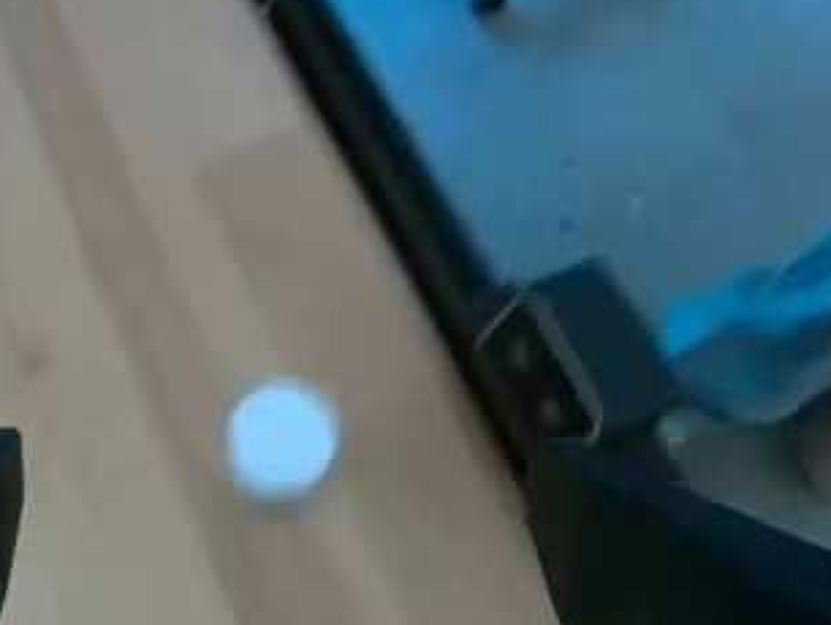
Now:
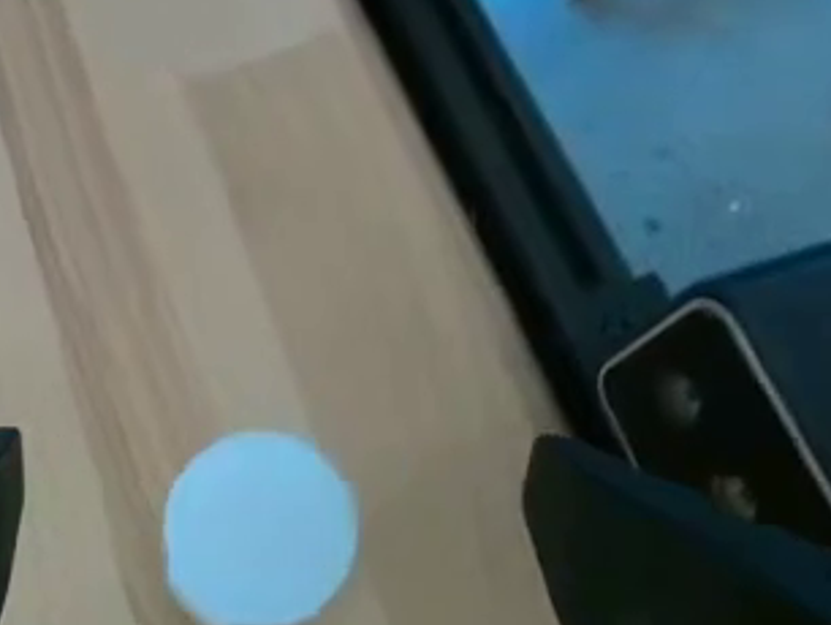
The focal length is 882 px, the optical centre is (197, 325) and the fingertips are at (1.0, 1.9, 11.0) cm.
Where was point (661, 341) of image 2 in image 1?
[505, 325]
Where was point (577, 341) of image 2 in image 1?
[462, 326]
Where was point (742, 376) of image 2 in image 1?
[543, 346]
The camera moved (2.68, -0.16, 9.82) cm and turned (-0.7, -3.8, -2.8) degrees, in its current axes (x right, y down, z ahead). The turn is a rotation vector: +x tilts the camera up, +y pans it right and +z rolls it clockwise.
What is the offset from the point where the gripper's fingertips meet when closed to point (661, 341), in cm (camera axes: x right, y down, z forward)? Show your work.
Match in image 1: (505, 325)
Lens distortion: small
Corrected for the turn = (505, 325) rotated by (0.7, 3.8, 2.8) degrees = (572, 331)
Disparity in x = 572 - 661 = -89 px
Pixels from centre = 572 - 197 = 375 px
Depth = (focal length * move right - pixels from centre * move ahead) / disparity = (882 * 2.68 - 375 * 9.82) / (-89) = (2363.76 - 3682.5) / (-89) = -1318.74 / (-89) = 14.8 cm
Right of the camera = (x - centre x) * depth / focal length = (661 - 197) * 14.8 / 882 = 7.8 cm
Down from the camera = (y - centre y) * depth / focal length = (341 - 325) * 14.8 / 882 = 0.3 cm
Offset = (right, down, depth) - fingertips = (7.8, 0.3, 14.8) - (1.0, 1.9, 11.0) = (6.8, -1.6, 3.8) cm
Between the fingers? no
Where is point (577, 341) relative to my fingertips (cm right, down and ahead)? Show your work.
Match in image 1: (462, 326)
Lens distortion: small
Corrected for the turn = (462, 326) rotated by (0.7, 3.8, 2.8) degrees = (527, 330)
Disparity in x = 527 - 577 = -50 px
Pixels from centre = 527 - 197 = 330 px
Depth = (focal length * move right - pixels from centre * move ahead) / disparity = (882 * 2.68 - 330 * 9.82) / (-50) = (2363.76 - 3240.6) / (-50) = -876.84 / (-50) = 17.5 cm
Right of the camera = (x - centre x) * depth / focal length = (577 - 197) * 17.5 / 882 = 7.5 cm
Down from the camera = (y - centre y) * depth / focal length = (341 - 325) * 17.5 / 882 = 0.3 cm
Offset = (right, down, depth) - fingertips = (7.5, 0.3, 17.5) - (1.0, 1.9, 11.0) = (6.5, -1.6, 6.5) cm
Between the fingers? no
